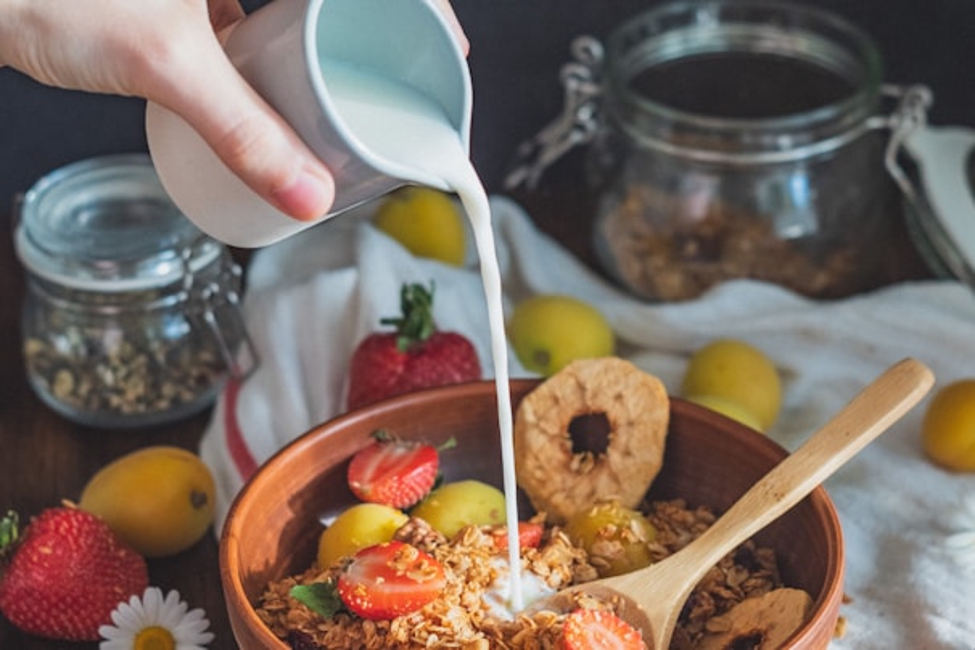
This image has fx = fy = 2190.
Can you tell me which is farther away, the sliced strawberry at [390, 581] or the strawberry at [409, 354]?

the strawberry

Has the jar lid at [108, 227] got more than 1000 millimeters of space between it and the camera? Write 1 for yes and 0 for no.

0

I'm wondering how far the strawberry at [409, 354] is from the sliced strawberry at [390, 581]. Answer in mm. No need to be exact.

150 millimeters

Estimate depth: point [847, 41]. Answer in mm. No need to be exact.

872 millimeters

